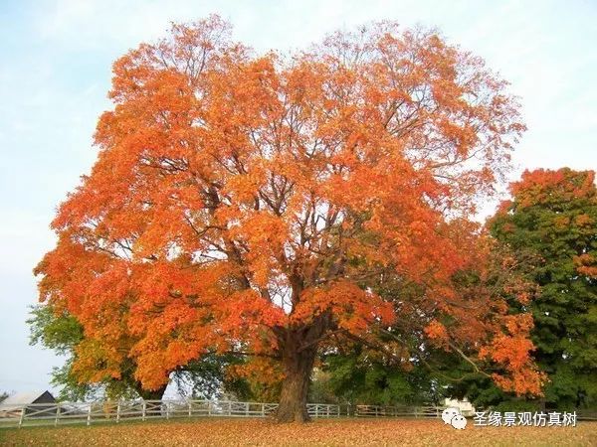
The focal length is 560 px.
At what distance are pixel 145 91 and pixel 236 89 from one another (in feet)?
13.4

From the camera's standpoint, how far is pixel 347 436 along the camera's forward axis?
53.9ft

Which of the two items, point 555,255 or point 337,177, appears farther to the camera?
point 555,255

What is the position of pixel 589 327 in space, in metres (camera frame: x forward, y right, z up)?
(29.31, 15.28, -5.46)

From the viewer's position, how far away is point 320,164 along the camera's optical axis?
18203 millimetres

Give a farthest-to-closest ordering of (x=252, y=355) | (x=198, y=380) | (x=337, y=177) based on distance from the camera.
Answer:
(x=198, y=380)
(x=252, y=355)
(x=337, y=177)

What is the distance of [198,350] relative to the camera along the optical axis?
18.2 m

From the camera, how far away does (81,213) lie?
1750 centimetres

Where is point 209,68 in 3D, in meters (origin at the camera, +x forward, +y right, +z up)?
(20.98, -3.35, 5.85)

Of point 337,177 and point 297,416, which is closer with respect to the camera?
point 337,177

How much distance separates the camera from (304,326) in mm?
21172

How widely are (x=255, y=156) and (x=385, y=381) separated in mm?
23967

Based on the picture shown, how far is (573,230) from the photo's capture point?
97.1ft

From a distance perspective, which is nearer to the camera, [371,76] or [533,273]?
[371,76]

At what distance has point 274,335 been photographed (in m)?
21.1

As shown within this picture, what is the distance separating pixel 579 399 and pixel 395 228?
70.6 ft

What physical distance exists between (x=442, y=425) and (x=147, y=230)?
1489cm

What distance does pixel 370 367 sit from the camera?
37.2 metres

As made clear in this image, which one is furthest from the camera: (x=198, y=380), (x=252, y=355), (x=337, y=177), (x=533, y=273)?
(x=198, y=380)

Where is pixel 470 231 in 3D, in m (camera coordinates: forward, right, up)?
(22.56, 6.94, -0.34)

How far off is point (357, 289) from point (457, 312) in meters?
6.06

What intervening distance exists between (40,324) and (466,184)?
31144mm

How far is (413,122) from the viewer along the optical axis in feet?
65.9
